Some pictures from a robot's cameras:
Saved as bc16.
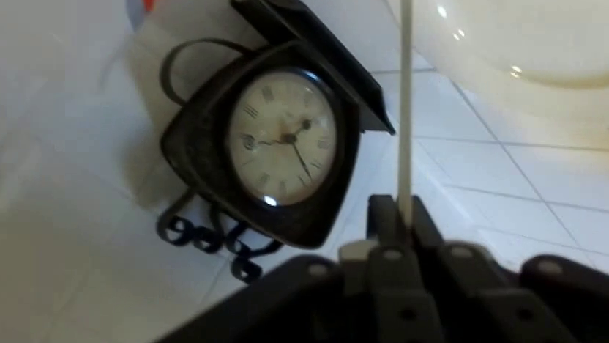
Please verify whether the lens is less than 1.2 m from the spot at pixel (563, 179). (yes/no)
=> Yes.
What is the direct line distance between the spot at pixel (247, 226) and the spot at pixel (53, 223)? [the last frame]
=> 0.16 m.
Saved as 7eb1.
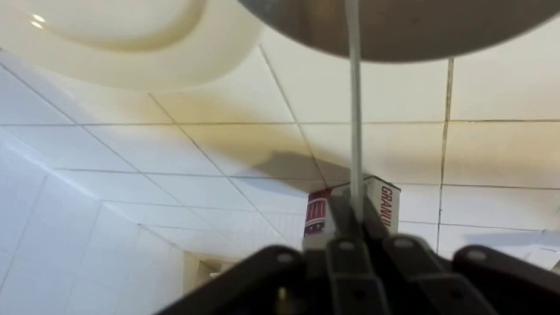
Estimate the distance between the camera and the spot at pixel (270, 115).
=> 0.36 m.
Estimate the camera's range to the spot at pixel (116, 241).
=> 0.71 m.
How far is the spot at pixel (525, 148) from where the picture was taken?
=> 0.34 m.
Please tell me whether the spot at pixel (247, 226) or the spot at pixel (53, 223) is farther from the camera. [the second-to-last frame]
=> The spot at pixel (247, 226).
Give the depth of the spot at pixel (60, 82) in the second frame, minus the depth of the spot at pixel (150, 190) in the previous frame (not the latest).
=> -0.10 m.
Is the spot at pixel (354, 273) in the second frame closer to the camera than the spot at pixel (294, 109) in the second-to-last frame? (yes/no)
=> Yes.
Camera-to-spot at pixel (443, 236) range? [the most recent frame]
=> 0.54 m.
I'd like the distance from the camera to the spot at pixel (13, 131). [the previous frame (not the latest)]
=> 0.40 m.
